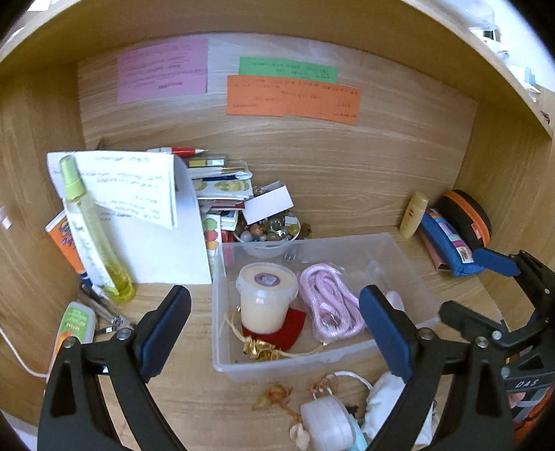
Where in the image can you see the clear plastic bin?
[399, 255]

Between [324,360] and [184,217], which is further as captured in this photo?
[184,217]

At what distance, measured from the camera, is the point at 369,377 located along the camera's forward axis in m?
0.209

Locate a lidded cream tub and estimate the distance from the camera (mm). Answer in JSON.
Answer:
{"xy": [266, 300], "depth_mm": 224}

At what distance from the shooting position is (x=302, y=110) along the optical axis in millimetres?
305

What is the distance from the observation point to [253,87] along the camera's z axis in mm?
274

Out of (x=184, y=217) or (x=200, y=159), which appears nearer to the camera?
(x=184, y=217)

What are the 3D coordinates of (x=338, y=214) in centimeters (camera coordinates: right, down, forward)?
(12.1, -2.2, 42.8)

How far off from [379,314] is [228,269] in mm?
249

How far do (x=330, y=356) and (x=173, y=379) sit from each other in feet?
0.586

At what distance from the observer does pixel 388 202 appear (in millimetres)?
430

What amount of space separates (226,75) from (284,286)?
289mm

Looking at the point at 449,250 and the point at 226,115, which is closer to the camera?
the point at 226,115

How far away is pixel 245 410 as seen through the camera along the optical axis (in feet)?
0.571

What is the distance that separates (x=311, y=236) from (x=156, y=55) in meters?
0.413

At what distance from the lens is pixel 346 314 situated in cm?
25.1

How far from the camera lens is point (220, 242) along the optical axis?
0.287m

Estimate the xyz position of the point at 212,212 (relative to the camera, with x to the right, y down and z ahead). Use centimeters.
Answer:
(-8.2, -1.6, 27.1)

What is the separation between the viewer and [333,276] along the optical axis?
30.8cm
